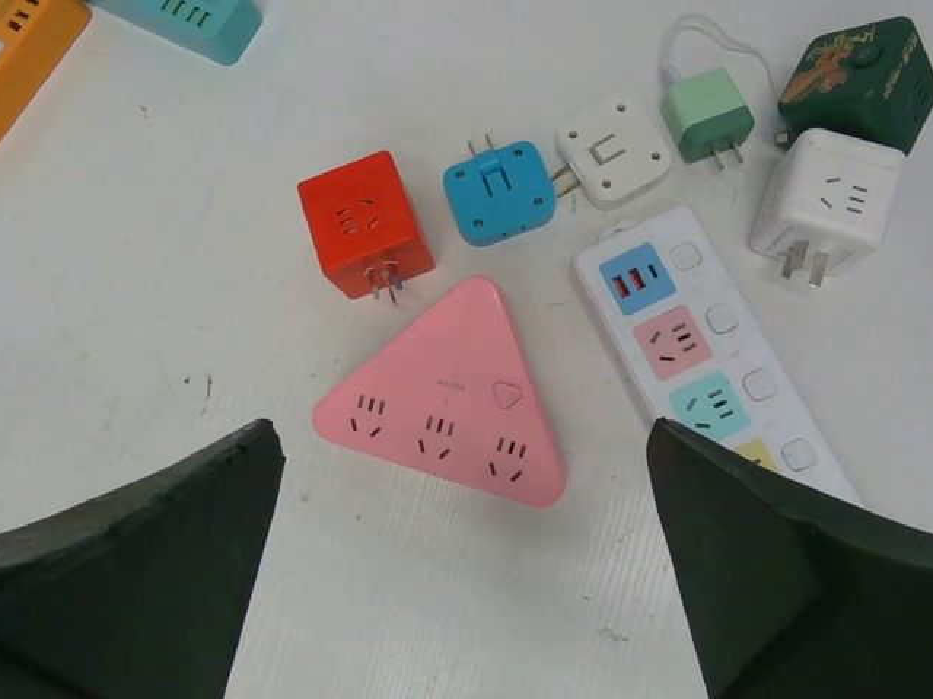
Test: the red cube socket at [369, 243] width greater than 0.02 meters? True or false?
True
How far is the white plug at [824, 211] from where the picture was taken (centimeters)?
33.1 centimeters
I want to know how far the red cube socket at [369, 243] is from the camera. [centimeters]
35.2 centimeters
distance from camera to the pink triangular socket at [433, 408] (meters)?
0.355 meters
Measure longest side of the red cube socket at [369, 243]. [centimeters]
8.2 centimeters
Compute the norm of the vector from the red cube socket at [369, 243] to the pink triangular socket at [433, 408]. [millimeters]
99 millimeters
